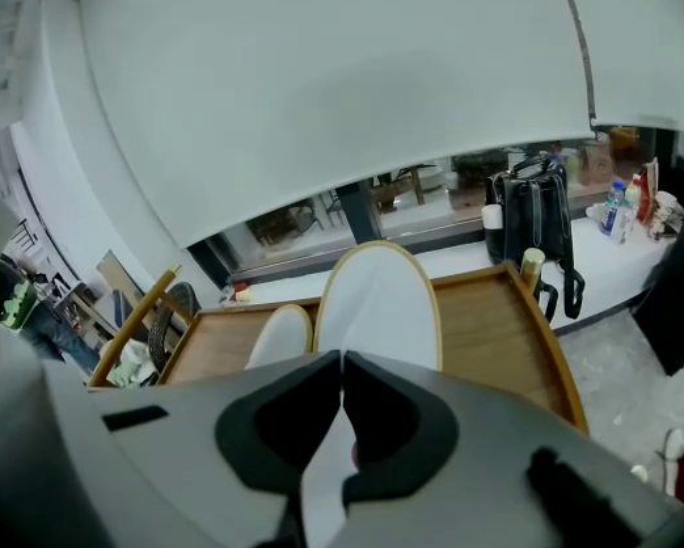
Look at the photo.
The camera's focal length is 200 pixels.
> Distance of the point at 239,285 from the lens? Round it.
Approximately 105 cm
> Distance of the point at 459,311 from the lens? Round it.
Approximately 22 cm
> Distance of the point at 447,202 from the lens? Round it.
Approximately 87 cm
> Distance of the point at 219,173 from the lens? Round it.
Approximately 56 cm
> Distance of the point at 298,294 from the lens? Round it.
Approximately 86 cm
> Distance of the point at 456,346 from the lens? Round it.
Approximately 20 cm
